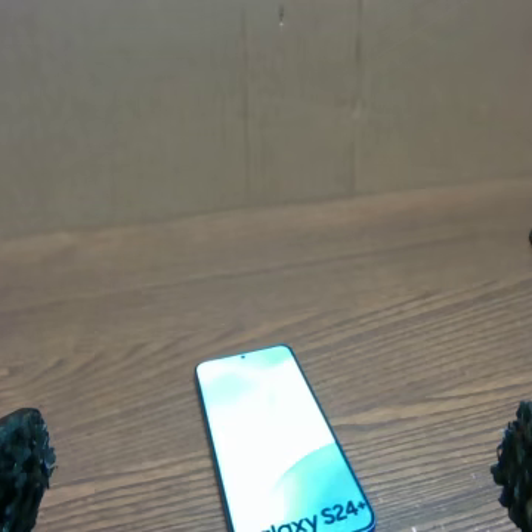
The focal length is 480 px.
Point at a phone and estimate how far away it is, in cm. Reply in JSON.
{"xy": [291, 489], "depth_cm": 26.6}
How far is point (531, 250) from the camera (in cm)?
52.1
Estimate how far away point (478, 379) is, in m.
0.352
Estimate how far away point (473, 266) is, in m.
0.494
